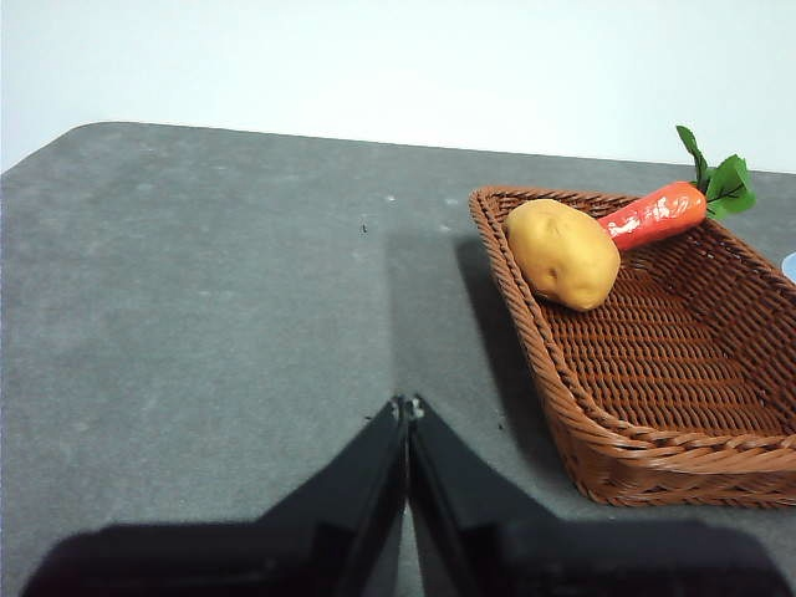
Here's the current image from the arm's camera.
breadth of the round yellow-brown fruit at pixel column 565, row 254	8.0 cm
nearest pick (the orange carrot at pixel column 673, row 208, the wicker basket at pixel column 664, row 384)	the wicker basket
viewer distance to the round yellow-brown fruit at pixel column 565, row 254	37.5 cm
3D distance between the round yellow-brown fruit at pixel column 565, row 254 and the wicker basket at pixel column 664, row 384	10.1 cm
